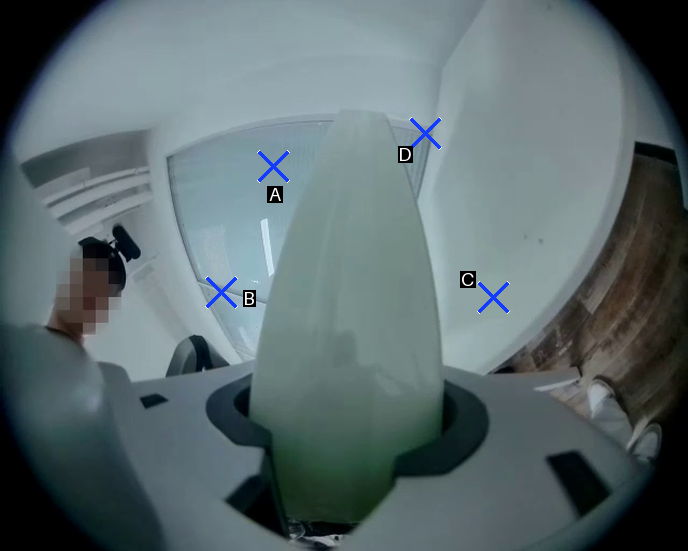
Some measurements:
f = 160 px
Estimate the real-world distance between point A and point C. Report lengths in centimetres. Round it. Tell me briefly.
About 88 cm.
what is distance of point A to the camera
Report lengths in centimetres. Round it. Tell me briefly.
63 cm or so.
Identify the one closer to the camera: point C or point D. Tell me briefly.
The closer one is point C.
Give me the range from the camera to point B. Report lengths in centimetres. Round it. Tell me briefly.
Its depth is about 117 cm.
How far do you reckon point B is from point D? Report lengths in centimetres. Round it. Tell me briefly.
Somewhere around 166 cm.
